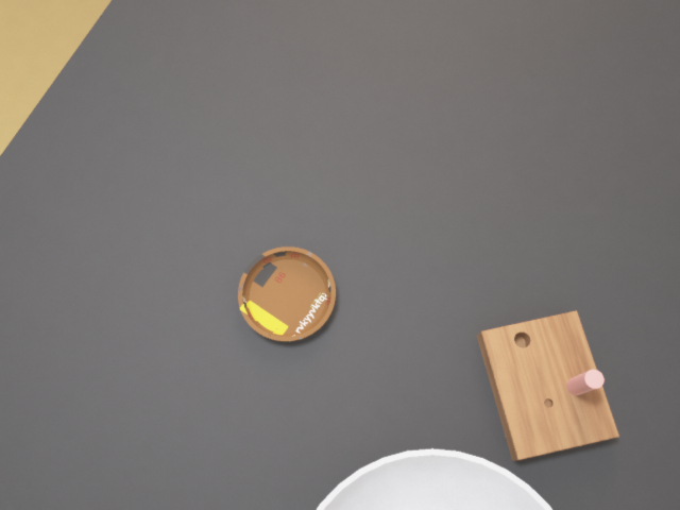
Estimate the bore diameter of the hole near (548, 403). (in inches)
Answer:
0.2
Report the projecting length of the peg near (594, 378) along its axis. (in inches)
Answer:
1.3
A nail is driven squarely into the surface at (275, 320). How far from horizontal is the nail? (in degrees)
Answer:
90
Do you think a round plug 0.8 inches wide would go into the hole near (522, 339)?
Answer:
No.
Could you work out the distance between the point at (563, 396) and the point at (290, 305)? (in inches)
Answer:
7.1
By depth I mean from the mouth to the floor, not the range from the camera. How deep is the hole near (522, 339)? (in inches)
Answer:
0.5
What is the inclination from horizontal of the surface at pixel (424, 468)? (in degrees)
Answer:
62
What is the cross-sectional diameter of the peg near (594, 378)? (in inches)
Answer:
0.4
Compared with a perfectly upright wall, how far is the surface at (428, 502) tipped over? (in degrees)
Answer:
51
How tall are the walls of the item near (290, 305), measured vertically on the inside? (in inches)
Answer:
0.3
